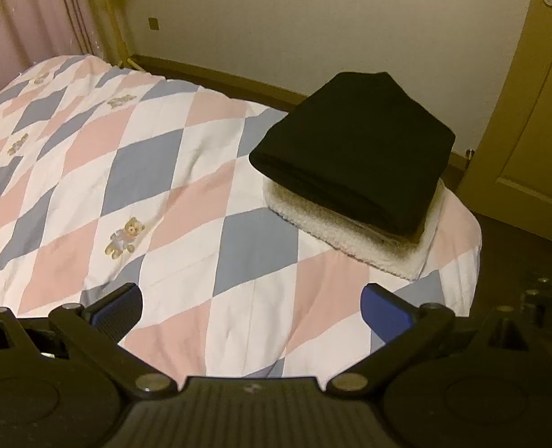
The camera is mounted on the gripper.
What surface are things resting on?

They rest on what looks like a bed with a patterned cover in pink, grey and white.

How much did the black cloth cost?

I can't tell its price from the photo.

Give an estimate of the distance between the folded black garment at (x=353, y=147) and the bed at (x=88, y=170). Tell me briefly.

Around 49.1 cm.

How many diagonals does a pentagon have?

A pentagon has five diagonals.

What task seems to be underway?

Folding or stacking cloth items

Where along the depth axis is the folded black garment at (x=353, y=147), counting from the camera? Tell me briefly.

Estimated at 43.8 cm.

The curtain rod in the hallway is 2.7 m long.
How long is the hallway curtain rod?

2.7 m

